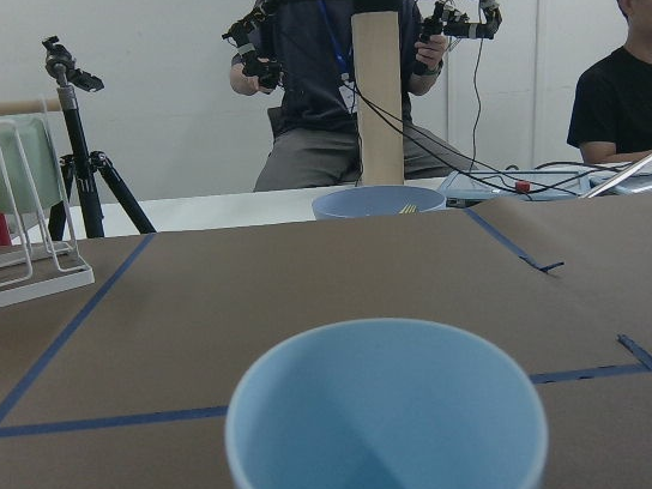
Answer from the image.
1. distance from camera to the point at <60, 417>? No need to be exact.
~34cm
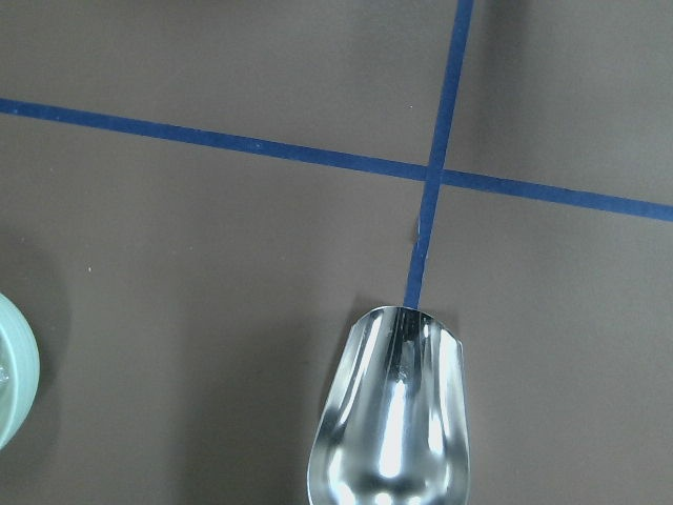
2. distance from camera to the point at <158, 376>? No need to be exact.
~33cm
